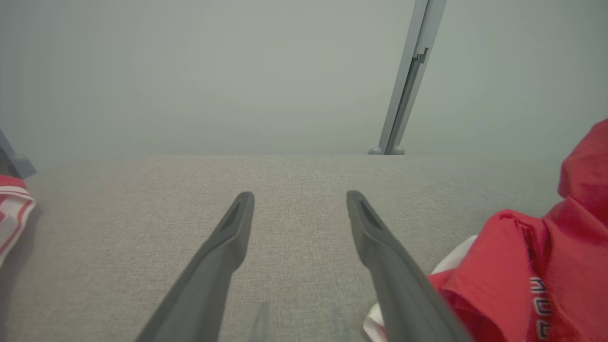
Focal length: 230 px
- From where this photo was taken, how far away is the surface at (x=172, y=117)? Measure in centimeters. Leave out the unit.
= 56.3
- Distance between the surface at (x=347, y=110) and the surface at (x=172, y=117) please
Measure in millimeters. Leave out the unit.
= 442
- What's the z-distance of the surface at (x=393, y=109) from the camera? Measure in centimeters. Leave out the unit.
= 63.9
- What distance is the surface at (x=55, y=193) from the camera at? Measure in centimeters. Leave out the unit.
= 24.4
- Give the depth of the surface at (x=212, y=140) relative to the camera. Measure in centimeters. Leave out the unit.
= 61.1
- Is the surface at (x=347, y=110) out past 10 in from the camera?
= yes
